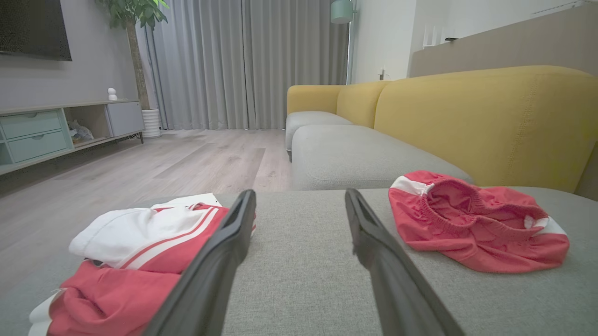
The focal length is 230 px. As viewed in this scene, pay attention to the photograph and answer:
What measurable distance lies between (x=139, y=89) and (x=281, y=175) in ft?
7.955

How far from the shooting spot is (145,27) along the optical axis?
3117 millimetres

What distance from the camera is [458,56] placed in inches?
49.95

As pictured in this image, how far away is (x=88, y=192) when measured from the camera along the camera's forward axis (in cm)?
137.2

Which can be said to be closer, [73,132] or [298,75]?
[73,132]

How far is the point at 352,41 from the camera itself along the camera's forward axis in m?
3.190

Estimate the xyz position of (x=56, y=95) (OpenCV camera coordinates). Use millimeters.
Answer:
(-2139, -733, 1887)

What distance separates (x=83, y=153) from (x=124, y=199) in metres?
1.543

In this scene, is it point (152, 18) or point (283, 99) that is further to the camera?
point (283, 99)

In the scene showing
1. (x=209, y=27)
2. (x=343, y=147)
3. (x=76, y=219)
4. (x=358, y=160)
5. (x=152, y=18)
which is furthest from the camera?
(x=209, y=27)

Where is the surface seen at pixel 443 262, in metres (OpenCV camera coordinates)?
(0.174, 0.102, 0.272)

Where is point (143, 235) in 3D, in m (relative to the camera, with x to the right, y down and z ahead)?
(-0.171, 0.062, 0.246)

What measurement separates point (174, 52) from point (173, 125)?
42.41 inches

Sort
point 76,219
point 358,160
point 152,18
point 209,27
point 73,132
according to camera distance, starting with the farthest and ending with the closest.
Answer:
point 209,27 → point 152,18 → point 73,132 → point 76,219 → point 358,160

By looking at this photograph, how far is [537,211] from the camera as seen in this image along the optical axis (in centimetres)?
29.6

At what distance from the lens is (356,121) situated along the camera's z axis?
2.018m

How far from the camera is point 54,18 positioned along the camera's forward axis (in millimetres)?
1746

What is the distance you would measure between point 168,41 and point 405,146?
12.231 ft

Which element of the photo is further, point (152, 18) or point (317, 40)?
point (317, 40)

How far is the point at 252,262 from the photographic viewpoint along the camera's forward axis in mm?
278

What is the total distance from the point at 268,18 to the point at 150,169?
275.1 centimetres

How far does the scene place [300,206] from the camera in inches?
16.42

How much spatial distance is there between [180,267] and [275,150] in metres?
2.161
